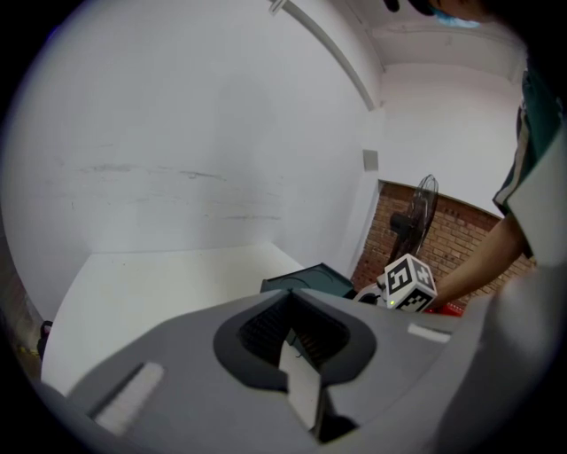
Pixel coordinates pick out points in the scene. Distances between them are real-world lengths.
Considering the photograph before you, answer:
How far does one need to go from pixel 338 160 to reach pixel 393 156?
0.710 meters

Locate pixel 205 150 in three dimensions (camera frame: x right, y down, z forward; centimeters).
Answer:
(-27.8, -26.4, 39.1)

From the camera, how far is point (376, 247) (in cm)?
133.8

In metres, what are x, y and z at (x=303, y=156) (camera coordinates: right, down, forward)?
(0.102, -0.378, 0.677)

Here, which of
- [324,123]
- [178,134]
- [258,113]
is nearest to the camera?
[178,134]

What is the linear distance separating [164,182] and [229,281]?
0.391 metres

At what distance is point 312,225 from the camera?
929mm

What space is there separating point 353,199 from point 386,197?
0.422 m

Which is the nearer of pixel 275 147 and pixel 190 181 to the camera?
pixel 190 181

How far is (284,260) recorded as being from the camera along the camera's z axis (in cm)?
58.5

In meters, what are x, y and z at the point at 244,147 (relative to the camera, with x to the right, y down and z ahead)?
(-0.158, -0.312, 0.477)

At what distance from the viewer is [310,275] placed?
390 millimetres

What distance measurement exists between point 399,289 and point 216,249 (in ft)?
1.956

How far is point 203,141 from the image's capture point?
375 millimetres

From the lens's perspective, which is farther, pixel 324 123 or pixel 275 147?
pixel 324 123

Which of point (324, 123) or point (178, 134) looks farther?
point (324, 123)

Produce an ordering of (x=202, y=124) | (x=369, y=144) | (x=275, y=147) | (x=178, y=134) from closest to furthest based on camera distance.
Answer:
(x=178, y=134), (x=202, y=124), (x=275, y=147), (x=369, y=144)

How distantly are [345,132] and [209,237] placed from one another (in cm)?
114.4

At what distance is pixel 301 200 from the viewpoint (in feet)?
2.560

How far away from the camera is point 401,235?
806mm

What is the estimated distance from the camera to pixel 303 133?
62.4 cm

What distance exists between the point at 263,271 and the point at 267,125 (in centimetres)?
60.2

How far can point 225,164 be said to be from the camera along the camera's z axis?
0.454 m
